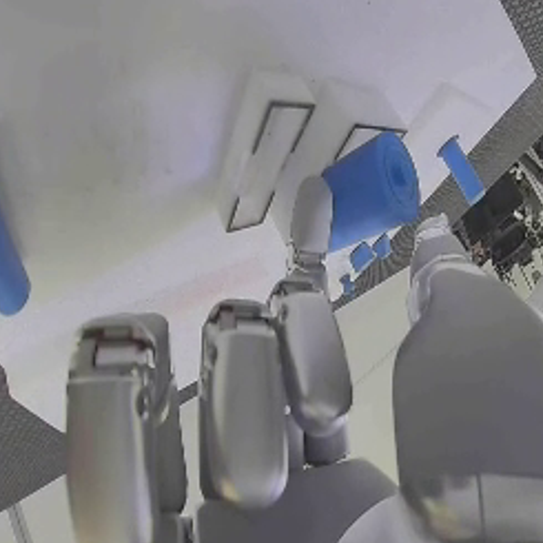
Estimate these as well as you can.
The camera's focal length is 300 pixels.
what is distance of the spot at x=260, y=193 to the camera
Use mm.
About 128 mm
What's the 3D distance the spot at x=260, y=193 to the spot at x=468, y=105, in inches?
About 6.4 in
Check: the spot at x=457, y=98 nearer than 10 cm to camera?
No
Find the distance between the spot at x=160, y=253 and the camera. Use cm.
About 13.6 cm
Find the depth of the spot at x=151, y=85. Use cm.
About 7.7 cm
